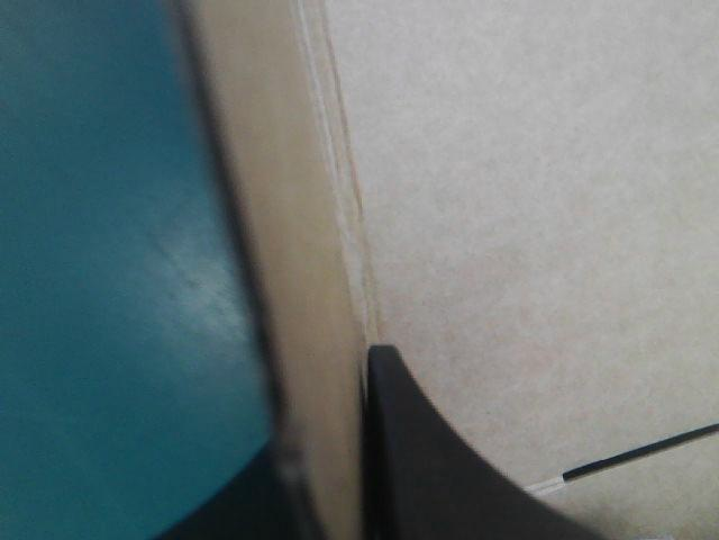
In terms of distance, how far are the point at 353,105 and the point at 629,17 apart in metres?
0.086

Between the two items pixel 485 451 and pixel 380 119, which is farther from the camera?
pixel 485 451

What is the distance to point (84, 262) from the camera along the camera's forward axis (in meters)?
0.201

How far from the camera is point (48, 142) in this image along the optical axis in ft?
0.613

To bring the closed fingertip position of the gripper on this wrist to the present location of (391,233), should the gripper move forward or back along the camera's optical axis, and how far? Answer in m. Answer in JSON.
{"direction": "forward", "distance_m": 0.068}

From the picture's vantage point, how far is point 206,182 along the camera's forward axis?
0.618ft

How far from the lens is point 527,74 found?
17.3 centimetres

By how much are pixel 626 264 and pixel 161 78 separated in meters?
0.166

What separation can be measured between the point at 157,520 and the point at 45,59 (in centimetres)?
18.2

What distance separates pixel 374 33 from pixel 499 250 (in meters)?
0.082

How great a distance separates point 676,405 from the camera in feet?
0.666

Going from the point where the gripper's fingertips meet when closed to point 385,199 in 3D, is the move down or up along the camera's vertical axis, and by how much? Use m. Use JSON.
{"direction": "up", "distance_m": 0.046}

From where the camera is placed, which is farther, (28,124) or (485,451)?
(485,451)

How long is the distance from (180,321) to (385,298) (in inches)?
3.03

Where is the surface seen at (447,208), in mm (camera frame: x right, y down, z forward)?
(31, -11, 186)

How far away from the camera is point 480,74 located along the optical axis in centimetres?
17.4

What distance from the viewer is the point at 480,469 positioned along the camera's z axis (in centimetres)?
7.2

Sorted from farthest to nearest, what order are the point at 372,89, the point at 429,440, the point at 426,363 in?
the point at 426,363
the point at 372,89
the point at 429,440

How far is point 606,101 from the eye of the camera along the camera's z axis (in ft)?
0.573

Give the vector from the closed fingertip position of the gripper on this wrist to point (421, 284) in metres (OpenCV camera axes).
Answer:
(0.021, -0.017, 0.073)

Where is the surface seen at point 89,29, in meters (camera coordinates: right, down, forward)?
(-0.083, -0.066, 0.174)

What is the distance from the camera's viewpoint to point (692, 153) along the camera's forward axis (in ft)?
0.584

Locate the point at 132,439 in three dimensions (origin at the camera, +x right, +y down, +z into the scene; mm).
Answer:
(-88, 78, 222)

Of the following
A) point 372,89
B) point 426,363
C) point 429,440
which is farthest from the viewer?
point 426,363

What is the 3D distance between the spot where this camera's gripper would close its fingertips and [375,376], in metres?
0.021

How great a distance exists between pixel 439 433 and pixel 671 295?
146 mm
